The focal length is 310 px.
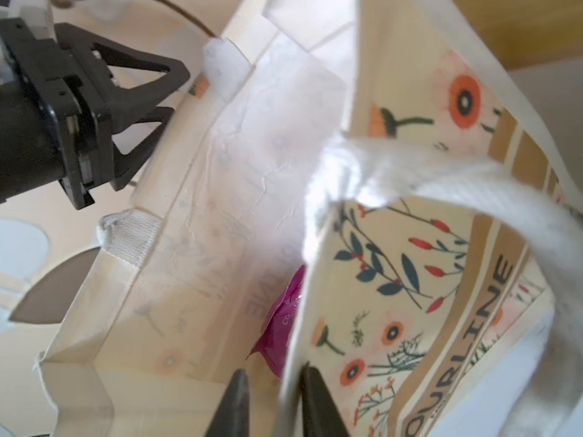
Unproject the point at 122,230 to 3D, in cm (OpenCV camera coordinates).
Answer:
(-12.5, 0.8, 21.8)

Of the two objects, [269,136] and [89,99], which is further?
[269,136]

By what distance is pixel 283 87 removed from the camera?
0.222 metres

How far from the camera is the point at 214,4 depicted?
0.972 ft

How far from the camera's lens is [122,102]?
173 mm

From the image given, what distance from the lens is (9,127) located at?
152 millimetres

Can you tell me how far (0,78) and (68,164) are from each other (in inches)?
2.19

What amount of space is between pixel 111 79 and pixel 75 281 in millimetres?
262

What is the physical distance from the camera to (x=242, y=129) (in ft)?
0.789

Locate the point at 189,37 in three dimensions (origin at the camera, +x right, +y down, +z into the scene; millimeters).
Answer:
(-103, -170, 297)

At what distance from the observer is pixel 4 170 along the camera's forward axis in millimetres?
154

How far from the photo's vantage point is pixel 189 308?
0.869ft

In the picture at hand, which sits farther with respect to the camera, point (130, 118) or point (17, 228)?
point (17, 228)

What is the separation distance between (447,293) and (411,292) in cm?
3.0

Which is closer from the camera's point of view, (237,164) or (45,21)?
(45,21)

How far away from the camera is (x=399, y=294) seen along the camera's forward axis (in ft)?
0.456

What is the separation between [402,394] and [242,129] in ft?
0.644

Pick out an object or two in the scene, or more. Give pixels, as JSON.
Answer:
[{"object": "strap", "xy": [441, 183]}]
